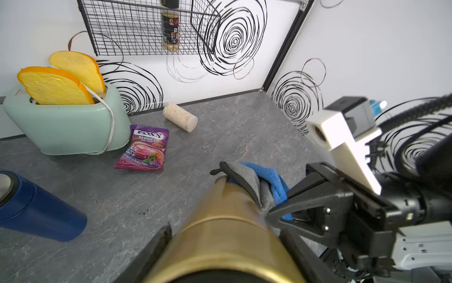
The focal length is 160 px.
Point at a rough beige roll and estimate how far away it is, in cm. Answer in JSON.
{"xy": [181, 117], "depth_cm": 59.9}
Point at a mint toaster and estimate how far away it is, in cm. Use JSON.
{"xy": [66, 130], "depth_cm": 40.1}
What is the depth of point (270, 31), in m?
0.710
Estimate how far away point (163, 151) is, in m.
0.543
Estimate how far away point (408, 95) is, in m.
0.516
